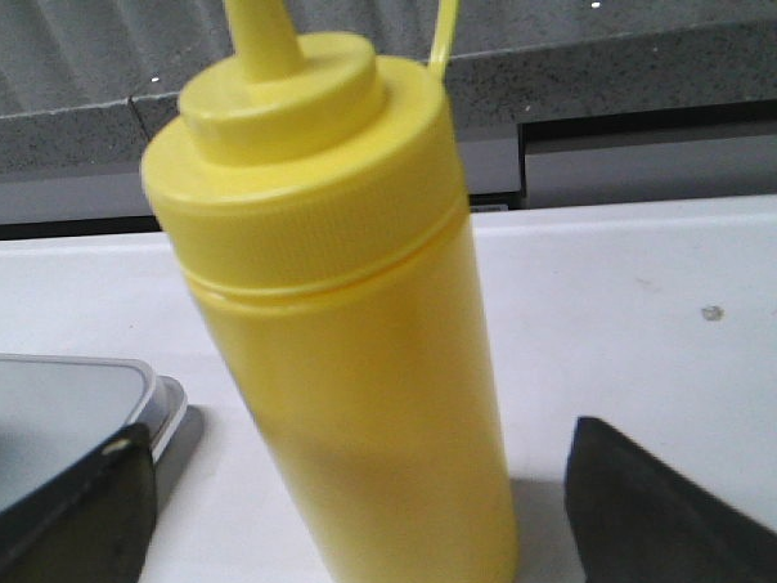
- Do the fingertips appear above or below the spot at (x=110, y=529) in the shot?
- above
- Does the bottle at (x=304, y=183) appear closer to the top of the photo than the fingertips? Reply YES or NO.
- YES
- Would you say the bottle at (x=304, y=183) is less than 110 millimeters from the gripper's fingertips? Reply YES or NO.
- YES
